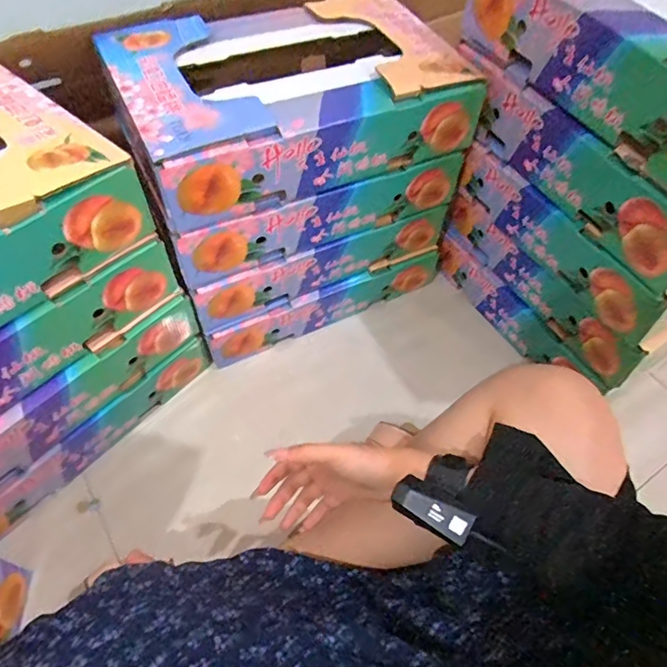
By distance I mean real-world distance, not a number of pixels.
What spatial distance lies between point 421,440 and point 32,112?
20.10 inches

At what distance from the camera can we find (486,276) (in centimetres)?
82.0

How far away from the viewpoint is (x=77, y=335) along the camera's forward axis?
1.879 ft

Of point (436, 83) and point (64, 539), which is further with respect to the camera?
point (64, 539)

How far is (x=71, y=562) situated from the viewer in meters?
0.677

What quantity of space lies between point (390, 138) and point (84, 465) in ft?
1.879

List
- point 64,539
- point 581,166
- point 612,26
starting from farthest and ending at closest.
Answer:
1. point 64,539
2. point 581,166
3. point 612,26

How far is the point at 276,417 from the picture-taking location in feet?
2.576

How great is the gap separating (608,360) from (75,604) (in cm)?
66.4

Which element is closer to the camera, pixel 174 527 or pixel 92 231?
pixel 92 231

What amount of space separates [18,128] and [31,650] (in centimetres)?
45.6

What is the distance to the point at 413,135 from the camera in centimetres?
61.8

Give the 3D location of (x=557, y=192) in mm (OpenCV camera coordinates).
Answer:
(267, -167, 595)

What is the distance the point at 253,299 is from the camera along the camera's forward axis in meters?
0.718

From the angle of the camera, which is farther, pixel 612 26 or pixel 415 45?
pixel 415 45

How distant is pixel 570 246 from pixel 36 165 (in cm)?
57.9

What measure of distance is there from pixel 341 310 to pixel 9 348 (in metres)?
0.462

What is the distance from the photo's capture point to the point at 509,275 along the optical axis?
0.769 m

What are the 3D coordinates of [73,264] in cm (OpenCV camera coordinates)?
(-25.9, -6.9, 52.3)

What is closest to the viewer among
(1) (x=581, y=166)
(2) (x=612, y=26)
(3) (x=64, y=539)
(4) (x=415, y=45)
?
(2) (x=612, y=26)

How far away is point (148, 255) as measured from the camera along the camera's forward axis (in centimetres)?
58.6

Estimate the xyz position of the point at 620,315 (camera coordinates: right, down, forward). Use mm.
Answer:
(339, -21, 579)

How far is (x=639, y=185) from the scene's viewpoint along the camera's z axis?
1.615 feet
